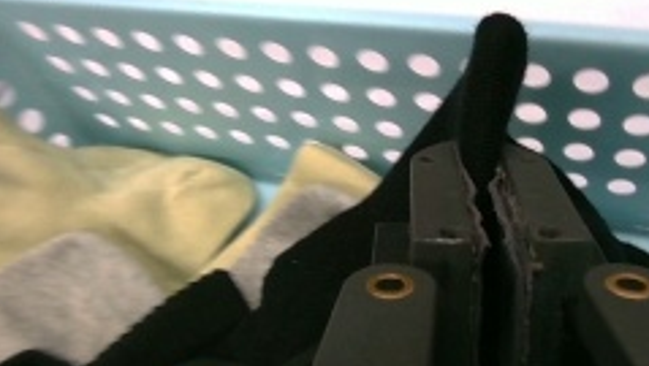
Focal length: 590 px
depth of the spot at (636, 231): 7.3 in
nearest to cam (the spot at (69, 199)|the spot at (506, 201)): The spot at (506, 201)
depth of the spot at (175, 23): 7.1 in
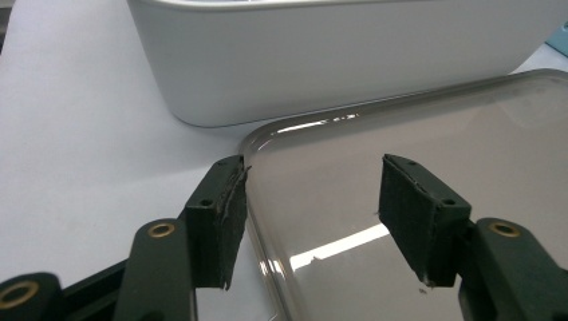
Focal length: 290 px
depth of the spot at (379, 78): 7.3 in
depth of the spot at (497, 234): 2.5 in
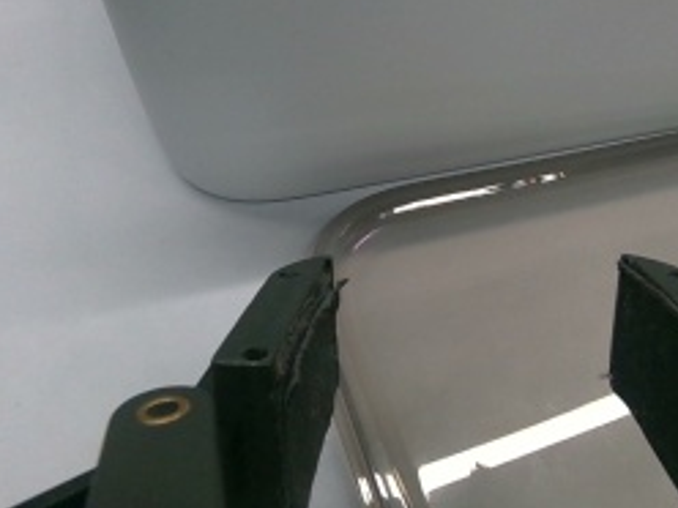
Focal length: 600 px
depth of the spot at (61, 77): 8.6 in
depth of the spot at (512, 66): 6.2 in
